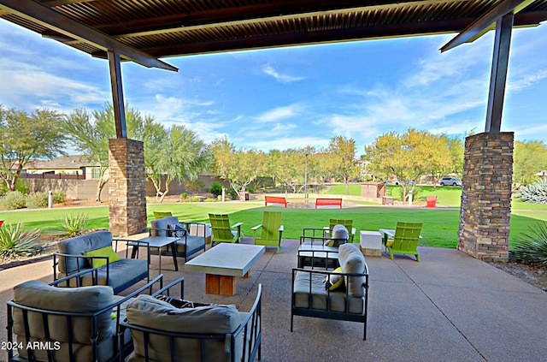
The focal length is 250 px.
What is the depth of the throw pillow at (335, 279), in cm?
284.4
